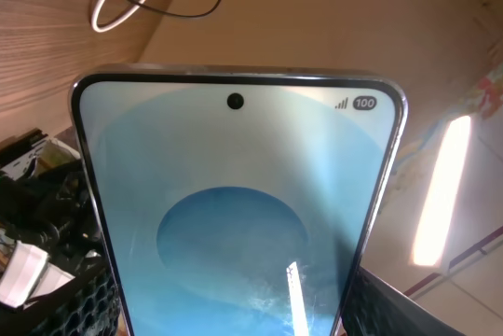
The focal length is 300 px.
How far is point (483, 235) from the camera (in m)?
2.204
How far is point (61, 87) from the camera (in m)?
0.524
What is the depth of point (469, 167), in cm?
206.3
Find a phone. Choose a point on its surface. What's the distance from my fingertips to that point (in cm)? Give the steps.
Where the fingertips would meet: pixel (231, 276), depth ≈ 9.5 cm
Phone: pixel (238, 155), depth ≈ 7.1 cm
Ahead = object depth - fingertip depth = 7.1 - 9.5 = -2.4 cm
Right of the fingertips ≈ 0.2 cm
Down from the fingertips ≈ -3.7 cm
Distance = sqrt(ahead^2 + right^2 + down^2) = sqrt((-2.4)^2 + 0.2^2 + (-3.7)^2) = 4.4 cm
